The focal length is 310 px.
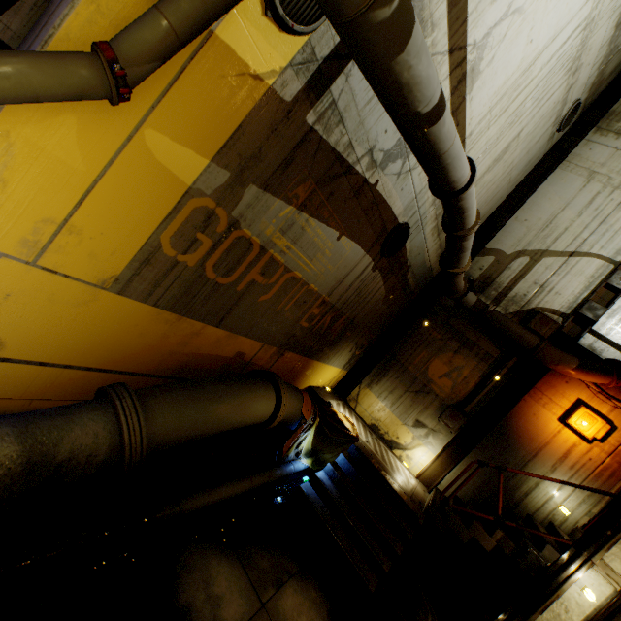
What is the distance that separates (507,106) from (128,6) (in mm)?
6960

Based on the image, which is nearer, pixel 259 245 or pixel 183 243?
pixel 183 243

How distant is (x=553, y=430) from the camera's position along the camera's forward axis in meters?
7.80

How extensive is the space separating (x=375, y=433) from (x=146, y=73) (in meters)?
9.67

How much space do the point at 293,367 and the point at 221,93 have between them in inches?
221

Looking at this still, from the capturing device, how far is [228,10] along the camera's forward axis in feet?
7.09

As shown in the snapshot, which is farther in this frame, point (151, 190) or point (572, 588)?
point (572, 588)

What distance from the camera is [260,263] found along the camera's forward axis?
14.7 ft

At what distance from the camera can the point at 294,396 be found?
5.62m

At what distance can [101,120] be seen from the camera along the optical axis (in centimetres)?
239

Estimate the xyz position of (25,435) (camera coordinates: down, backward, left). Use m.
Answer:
(1.02, -2.54, 2.33)

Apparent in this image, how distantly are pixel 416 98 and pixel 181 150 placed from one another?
2160 millimetres

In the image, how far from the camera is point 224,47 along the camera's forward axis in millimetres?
2605

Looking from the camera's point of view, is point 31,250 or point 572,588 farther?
point 572,588

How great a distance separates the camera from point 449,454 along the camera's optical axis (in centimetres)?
854

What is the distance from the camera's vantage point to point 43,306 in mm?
2943

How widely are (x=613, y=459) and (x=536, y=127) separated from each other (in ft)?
26.9

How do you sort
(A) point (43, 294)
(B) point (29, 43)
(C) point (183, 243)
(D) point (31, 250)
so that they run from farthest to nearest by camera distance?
(C) point (183, 243) > (A) point (43, 294) > (D) point (31, 250) > (B) point (29, 43)

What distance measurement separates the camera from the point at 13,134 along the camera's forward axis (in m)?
2.14

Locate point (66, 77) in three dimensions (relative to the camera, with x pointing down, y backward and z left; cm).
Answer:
(-139, -185, 145)

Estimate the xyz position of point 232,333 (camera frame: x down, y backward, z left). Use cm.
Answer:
(37, -504, 127)

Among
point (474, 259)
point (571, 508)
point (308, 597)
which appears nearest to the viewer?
point (308, 597)

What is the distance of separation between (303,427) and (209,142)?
523 cm
